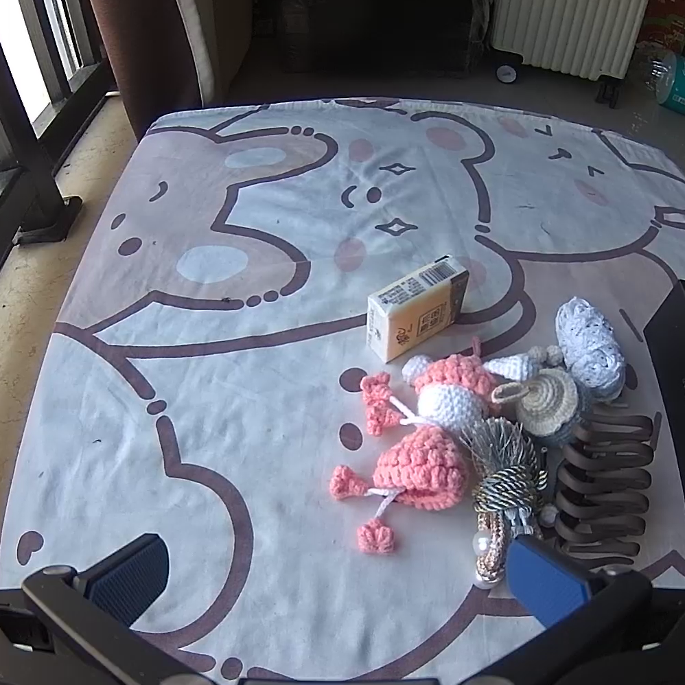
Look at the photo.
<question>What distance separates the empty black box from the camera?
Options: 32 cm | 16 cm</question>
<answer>32 cm</answer>
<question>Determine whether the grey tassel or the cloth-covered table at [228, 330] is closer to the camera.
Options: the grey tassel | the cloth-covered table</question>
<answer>the grey tassel</answer>
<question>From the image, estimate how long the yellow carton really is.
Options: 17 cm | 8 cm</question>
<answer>8 cm</answer>
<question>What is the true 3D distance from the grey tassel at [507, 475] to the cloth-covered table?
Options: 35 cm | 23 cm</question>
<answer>23 cm</answer>
